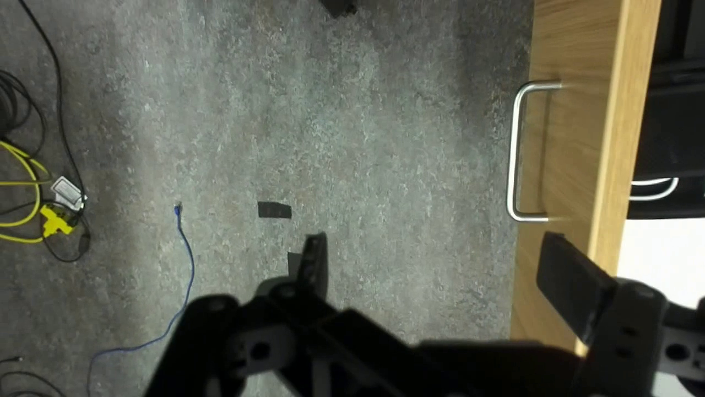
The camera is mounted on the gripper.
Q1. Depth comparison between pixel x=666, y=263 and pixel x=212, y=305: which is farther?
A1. Pixel x=666, y=263.

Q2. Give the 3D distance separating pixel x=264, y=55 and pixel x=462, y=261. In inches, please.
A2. ~30.7 in.

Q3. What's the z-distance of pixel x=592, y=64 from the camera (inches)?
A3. ~9.6 in.

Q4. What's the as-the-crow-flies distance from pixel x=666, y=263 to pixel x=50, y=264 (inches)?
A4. ~62.8 in.

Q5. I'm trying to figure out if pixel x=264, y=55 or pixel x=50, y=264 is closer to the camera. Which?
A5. Pixel x=264, y=55.

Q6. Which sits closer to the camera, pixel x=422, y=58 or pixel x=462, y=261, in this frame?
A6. Pixel x=422, y=58.

